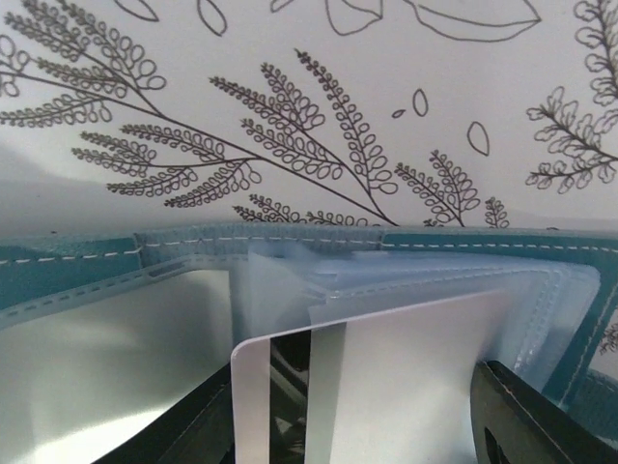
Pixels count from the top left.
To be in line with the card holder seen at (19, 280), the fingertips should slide 6 centimeters to the left.
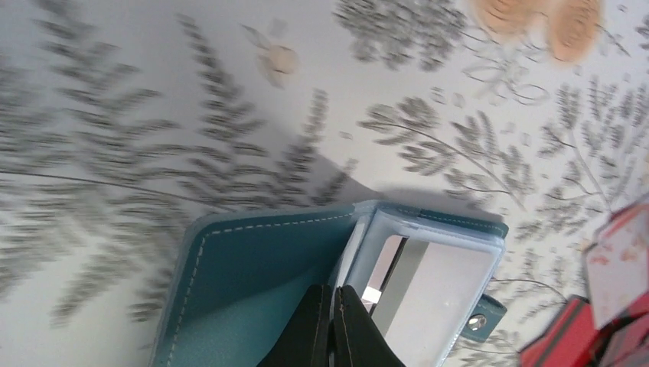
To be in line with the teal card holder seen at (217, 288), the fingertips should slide 3 centimeters to the left.
